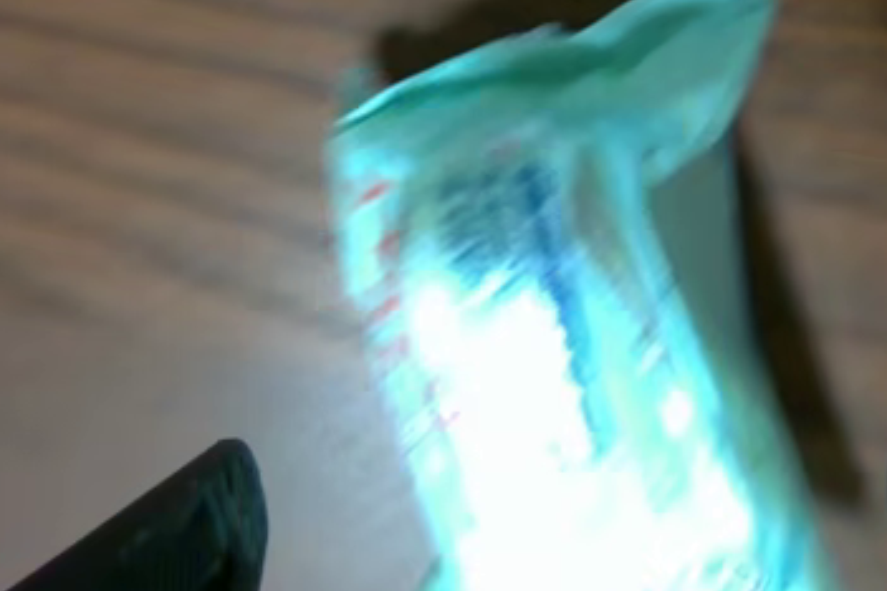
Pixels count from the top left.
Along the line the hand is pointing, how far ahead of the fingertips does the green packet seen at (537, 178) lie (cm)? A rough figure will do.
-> 3cm.
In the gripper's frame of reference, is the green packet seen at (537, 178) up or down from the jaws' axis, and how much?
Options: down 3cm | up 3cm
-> up 3cm
